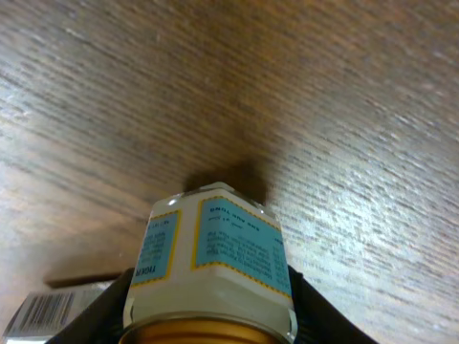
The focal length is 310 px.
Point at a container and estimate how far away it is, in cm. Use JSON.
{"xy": [209, 292], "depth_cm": 6.4}
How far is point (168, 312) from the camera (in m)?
0.07
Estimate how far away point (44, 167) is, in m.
0.10
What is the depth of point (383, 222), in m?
0.10
